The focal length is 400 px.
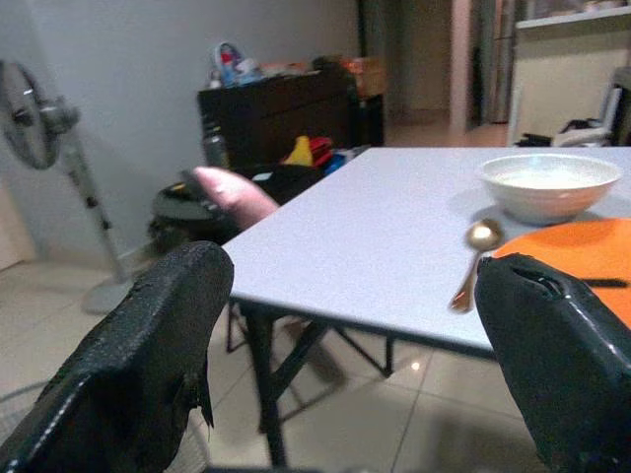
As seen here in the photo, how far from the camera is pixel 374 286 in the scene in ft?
1.449

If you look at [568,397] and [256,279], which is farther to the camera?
[256,279]

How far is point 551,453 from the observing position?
74mm

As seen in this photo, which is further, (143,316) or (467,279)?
(467,279)

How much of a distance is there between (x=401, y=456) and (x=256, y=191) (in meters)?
0.701

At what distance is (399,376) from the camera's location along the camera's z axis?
43.86 inches

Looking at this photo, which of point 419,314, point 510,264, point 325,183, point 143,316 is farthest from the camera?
point 325,183

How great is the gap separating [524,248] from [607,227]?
105mm

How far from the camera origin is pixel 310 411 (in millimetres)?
1049

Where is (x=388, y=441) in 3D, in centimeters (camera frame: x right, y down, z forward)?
(16.3, 47.6, 94.3)

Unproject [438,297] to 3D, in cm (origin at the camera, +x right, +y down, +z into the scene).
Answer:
(12.0, 5.9, 40.6)

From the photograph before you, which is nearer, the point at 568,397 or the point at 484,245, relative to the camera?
the point at 568,397

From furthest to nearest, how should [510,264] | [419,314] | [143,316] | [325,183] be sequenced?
[325,183] > [419,314] > [510,264] > [143,316]

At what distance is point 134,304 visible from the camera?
0.223 ft

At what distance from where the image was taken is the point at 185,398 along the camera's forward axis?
0.073 meters

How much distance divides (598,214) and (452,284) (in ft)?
0.846

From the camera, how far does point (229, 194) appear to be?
95.7 centimetres

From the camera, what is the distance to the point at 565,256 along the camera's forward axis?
421mm

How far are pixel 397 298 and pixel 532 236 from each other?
0.169m

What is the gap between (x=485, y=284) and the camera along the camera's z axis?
0.095 m

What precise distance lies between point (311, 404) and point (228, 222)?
0.529m

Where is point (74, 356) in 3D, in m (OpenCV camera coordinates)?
(-0.037, 0.018, 0.061)
